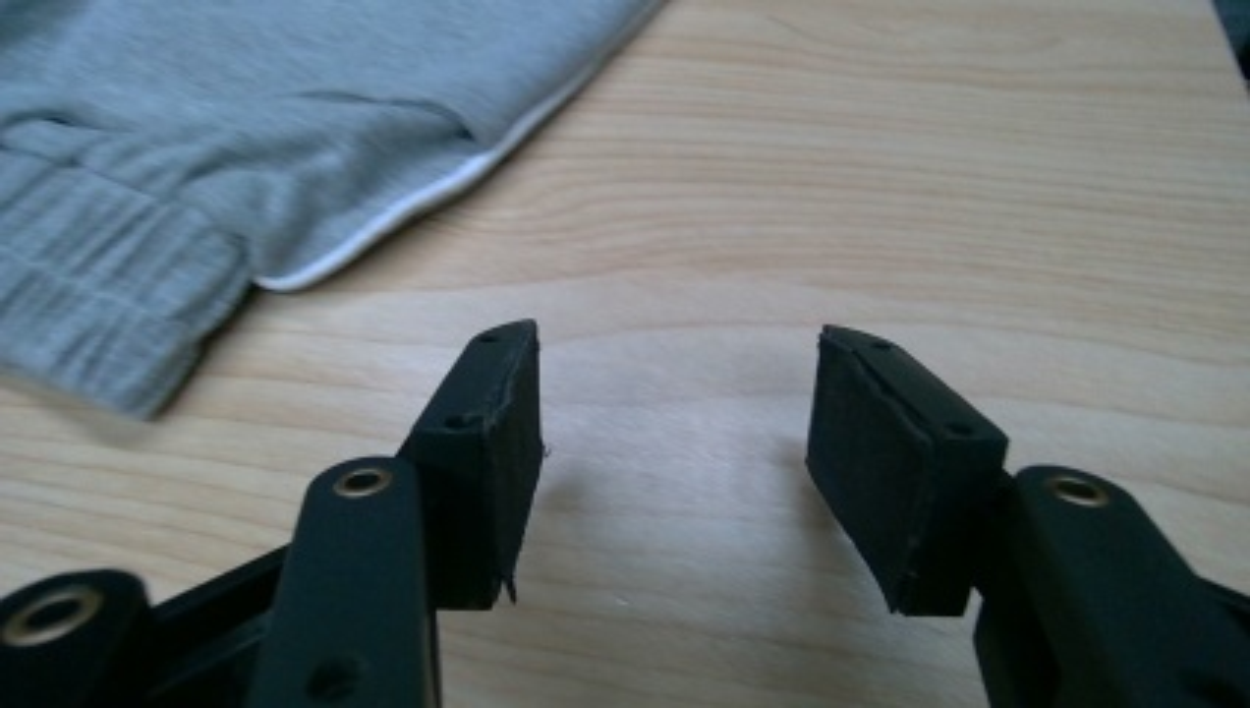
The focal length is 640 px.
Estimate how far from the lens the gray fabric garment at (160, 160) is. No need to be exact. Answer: 6 inches
